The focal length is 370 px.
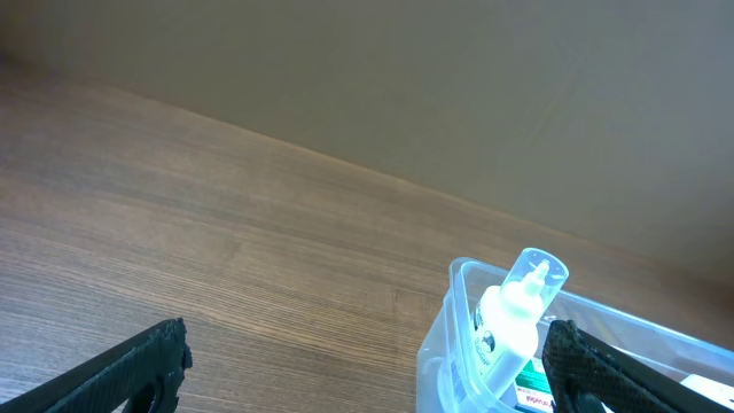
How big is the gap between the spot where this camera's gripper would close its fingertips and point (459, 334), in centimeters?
14.0

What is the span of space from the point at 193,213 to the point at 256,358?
182mm

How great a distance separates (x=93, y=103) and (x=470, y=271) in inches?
21.26

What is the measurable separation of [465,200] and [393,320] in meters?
0.34

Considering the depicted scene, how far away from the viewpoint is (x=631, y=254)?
2.196 feet

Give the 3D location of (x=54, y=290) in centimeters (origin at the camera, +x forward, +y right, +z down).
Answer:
(26.3, -22.4, 6.0)

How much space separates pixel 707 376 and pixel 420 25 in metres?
0.48

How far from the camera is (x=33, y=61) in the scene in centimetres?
55.2

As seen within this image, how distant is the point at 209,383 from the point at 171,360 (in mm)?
185

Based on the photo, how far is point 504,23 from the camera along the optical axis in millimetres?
490

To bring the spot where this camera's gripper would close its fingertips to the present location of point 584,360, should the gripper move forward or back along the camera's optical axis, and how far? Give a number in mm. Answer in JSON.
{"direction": "back", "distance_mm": 17}

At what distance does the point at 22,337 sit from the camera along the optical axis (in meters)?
0.23

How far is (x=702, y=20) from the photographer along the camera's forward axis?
0.47m

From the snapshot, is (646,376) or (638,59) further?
(638,59)

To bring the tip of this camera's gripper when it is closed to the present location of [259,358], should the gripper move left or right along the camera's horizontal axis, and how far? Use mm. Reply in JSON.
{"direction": "left", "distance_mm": 78}

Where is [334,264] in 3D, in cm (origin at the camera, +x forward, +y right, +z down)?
(38.7, -3.5, 5.9)

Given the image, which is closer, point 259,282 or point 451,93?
point 259,282

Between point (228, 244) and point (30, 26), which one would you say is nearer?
point (228, 244)

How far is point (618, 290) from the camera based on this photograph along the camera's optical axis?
54.1 centimetres

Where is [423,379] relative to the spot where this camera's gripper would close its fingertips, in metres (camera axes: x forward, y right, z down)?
(0.205, 0.046, 0.105)

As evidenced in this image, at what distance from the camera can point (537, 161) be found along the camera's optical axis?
588 mm

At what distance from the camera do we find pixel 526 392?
11.28 inches

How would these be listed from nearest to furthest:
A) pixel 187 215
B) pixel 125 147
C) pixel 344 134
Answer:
pixel 187 215 → pixel 125 147 → pixel 344 134

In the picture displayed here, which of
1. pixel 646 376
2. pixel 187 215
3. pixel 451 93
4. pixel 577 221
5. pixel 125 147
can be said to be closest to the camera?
pixel 646 376

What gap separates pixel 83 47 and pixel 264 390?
0.57 metres

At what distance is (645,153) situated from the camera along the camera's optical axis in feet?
1.87

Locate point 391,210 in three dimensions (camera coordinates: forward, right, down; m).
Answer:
(0.524, 0.033, 0.005)
